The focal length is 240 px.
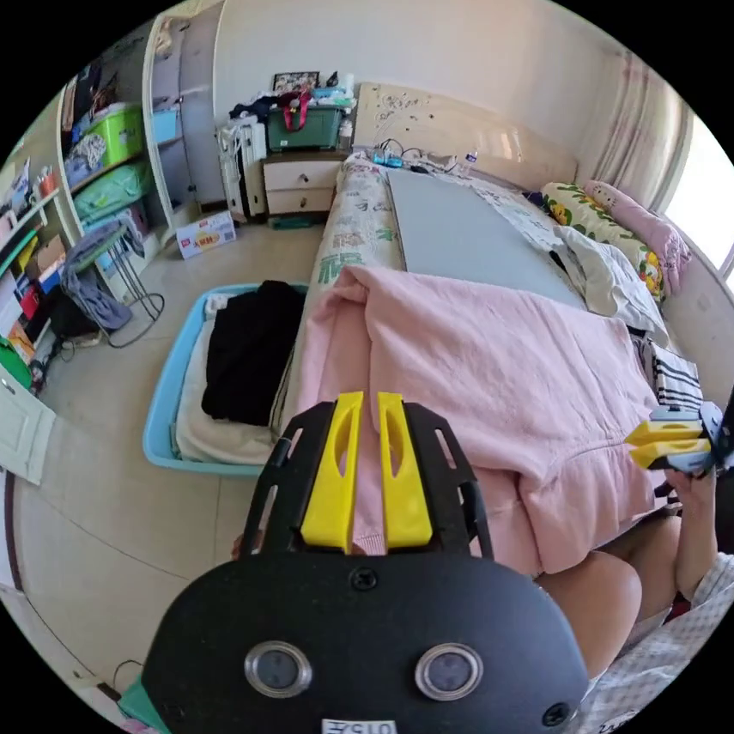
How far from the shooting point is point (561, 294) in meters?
0.523

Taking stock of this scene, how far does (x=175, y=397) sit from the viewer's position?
0.573 meters

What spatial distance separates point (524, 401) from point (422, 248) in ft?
1.440

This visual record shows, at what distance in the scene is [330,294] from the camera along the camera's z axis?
354mm

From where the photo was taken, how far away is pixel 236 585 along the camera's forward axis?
37 mm

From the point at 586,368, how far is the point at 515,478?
0.838 ft

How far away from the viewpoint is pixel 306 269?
4.534 feet

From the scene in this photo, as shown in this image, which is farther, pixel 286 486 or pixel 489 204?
pixel 489 204

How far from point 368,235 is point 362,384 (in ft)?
1.563

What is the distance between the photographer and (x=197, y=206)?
187.6cm

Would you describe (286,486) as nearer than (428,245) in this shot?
Yes

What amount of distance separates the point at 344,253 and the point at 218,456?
1.795ft

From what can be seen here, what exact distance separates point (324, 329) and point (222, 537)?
0.776m

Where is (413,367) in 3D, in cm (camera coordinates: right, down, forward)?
(5.1, 0.1, 26.3)

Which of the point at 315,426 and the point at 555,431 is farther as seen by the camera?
the point at 555,431

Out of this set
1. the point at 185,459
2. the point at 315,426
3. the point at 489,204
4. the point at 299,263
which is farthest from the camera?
the point at 299,263

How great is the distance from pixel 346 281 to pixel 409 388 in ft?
0.667

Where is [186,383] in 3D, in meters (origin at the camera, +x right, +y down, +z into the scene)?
(-0.539, 0.037, 0.602)

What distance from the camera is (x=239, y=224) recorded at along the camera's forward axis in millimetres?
1688

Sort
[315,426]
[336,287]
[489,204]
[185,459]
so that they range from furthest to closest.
[489,204]
[185,459]
[336,287]
[315,426]

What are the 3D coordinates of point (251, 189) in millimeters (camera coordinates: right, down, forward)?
(-902, -1412, 1480)

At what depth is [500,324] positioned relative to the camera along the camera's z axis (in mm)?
325

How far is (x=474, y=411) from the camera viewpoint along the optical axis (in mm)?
235
